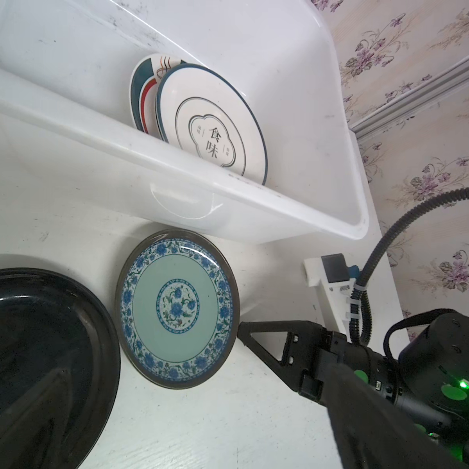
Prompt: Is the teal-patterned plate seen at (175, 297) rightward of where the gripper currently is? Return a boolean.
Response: False

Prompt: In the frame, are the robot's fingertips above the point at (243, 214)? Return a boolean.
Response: False

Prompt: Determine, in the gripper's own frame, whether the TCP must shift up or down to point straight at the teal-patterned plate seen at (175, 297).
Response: Down

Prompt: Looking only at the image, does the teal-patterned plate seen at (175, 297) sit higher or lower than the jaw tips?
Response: Higher

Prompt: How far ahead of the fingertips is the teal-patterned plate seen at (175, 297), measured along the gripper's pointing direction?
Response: 165 millimetres

